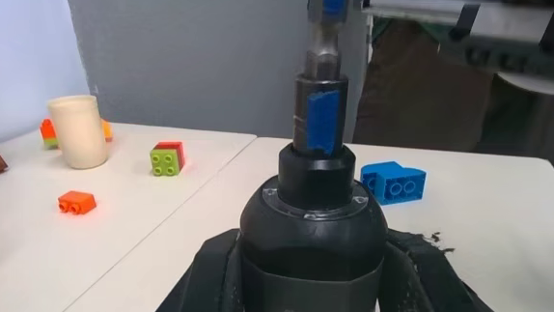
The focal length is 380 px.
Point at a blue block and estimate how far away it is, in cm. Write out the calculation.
Location: (395, 184)
Opposite edges: (391, 161), (396, 201)
Apparent size = sqrt((396 - 391)^2 + (201 - 161)^2) = 40 px
Actual size: about 4.4 cm
Depth = focal length * actual size / apparent size = 380 * 4.4 / 40 = 41.8 cm
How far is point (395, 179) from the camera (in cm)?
38.7
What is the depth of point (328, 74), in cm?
7.2
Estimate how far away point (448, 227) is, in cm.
35.8
